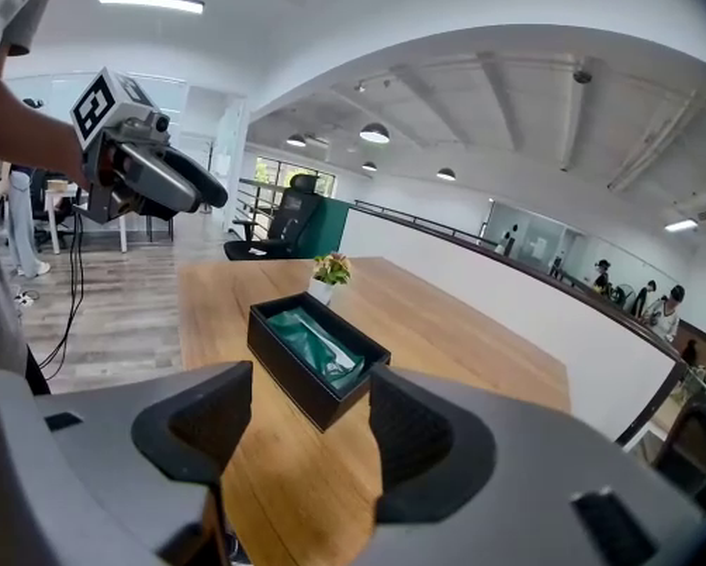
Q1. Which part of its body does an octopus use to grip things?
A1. An octopus grips things with the suckers on its arms.

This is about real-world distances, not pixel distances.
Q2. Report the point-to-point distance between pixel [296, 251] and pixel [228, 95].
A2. 3.22 meters

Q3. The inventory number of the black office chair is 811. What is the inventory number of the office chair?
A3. It is 811.

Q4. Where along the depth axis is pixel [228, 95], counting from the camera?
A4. 2.34 meters

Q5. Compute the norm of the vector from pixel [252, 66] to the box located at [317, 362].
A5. 4.27 meters

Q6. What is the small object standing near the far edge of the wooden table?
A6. It is a small flowering plant in a white pot.

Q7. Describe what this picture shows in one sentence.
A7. A gripper's two jaws point towards a wooden table holding an open black box with a green package inside and a small potted plant, in a bright office where a second gripper is held up at the left.

